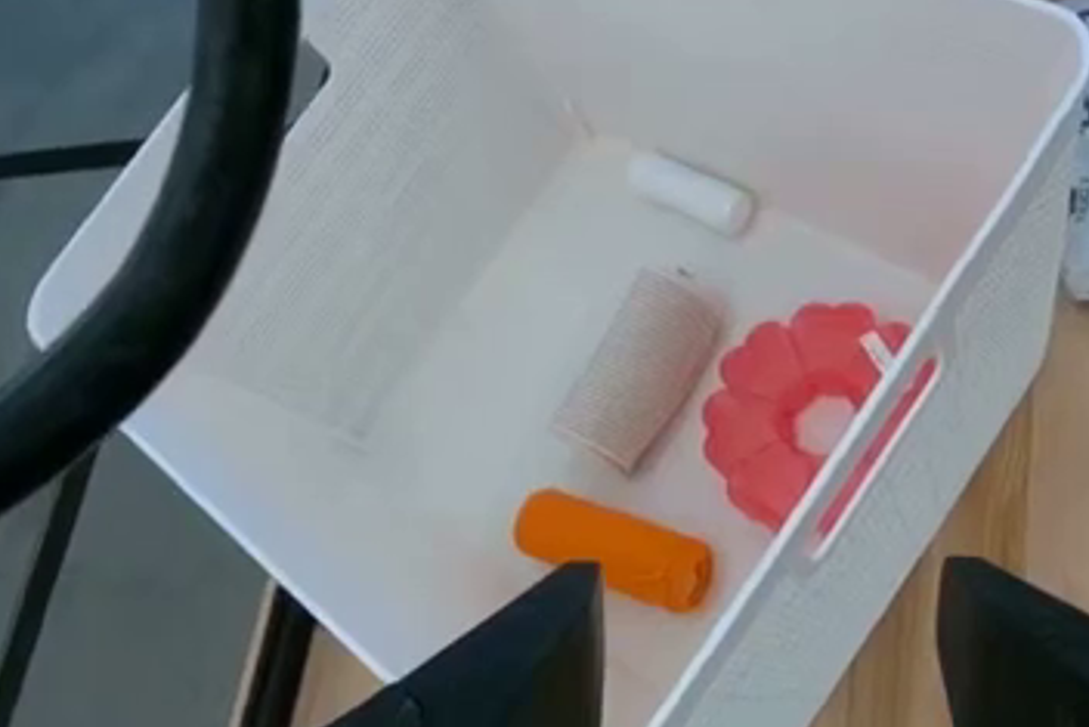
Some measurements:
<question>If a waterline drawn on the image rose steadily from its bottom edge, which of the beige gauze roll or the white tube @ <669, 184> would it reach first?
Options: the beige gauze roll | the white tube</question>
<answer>the beige gauze roll</answer>
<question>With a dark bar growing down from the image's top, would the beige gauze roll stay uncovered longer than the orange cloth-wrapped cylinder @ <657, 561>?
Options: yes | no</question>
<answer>no</answer>
